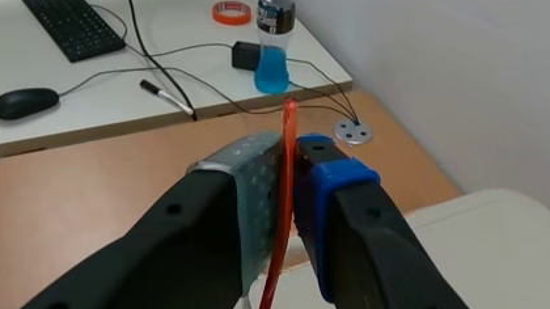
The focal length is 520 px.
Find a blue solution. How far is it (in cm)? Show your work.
Pixel: (271, 72)
Endpoints: (271, 46), (271, 93)
Size in the image = 93 − 46 = 47 px
Physical size ≈ 9.1 cm
Depth = focal length × physical size / size in the image = 520 × 9.1 / 47 = 100.7 cm
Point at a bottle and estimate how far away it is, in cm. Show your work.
Pixel: (276, 9)
Endpoints: (258, 34), (290, 37)
Size in the image = √((290 − 258)² + (37 − 34)²) = 32 px
Physical size ≈ 6.0 cm
Depth = focal length × physical size / size in the image = 520 × 6.0 / 32 = 97.5 cm
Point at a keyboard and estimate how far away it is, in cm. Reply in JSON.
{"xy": [73, 25], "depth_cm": 106.9}
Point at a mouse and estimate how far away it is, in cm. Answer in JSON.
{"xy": [18, 104], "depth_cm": 84.7}
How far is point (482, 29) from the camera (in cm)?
75.6
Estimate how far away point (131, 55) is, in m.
1.034
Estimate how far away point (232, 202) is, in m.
0.100
